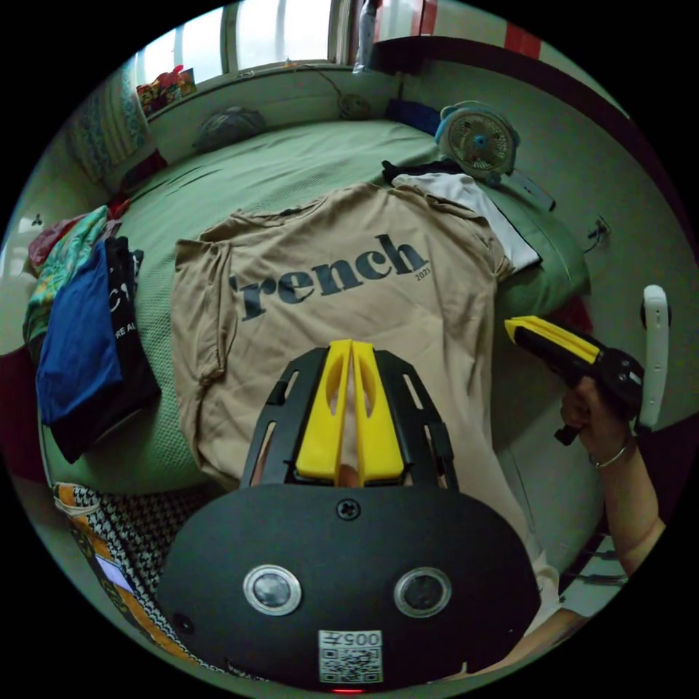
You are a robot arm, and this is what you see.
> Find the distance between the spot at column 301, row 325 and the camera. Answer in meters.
About 0.364 meters.
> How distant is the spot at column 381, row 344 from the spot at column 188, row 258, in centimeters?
About 52.3 centimeters.
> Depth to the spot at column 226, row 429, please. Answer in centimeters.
About 30.9 centimeters.
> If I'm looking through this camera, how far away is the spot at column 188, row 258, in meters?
About 0.391 meters.
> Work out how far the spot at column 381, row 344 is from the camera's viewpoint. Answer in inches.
About 14.2 inches.
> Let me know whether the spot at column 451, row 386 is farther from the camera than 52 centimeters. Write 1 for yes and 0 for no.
0
